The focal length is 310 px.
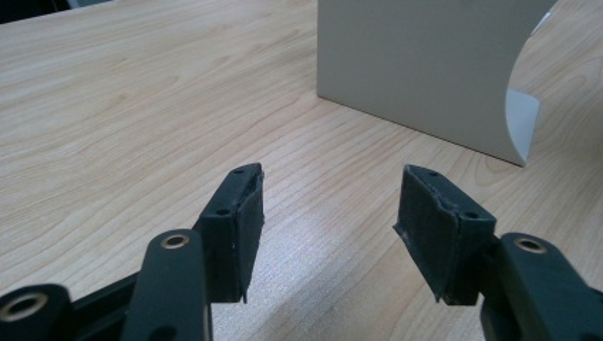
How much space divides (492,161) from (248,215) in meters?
0.157

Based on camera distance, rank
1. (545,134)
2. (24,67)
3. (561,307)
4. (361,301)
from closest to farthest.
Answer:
1. (561,307)
2. (361,301)
3. (545,134)
4. (24,67)

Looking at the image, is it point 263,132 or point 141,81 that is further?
point 141,81

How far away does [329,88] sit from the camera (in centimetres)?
21.7

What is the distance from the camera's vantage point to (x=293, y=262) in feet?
0.438

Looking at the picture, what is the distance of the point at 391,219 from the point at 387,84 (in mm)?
89

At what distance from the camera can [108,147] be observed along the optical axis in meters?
0.188

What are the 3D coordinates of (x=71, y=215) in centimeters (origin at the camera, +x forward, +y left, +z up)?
(15.2, 11.4, -2.2)

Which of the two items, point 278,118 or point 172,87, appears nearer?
point 278,118

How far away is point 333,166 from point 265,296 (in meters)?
0.080

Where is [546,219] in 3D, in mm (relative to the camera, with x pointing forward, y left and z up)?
(148, -118, -23)

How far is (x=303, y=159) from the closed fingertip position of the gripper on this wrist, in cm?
6.9

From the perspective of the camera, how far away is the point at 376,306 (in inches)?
4.73

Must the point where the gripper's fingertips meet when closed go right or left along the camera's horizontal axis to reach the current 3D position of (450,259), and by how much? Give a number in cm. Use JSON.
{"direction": "right", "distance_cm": 2.5}

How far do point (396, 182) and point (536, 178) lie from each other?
0.255ft

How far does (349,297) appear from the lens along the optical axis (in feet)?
0.403

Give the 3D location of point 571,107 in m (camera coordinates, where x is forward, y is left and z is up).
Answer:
(0.214, -0.188, 0.045)

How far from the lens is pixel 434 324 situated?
0.115 m

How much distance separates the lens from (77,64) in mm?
266

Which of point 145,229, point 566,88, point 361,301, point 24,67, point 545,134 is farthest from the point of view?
point 24,67

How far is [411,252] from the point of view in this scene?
0.307 feet

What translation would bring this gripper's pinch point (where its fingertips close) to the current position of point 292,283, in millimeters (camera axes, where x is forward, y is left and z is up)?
(15, 14, -44)

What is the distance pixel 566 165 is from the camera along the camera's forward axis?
174mm

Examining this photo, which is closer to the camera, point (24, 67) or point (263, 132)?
point (263, 132)

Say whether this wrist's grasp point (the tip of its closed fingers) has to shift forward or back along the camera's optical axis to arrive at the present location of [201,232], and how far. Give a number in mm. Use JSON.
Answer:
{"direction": "back", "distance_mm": 40}

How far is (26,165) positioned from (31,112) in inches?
2.39

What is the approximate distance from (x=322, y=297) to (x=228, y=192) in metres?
0.066
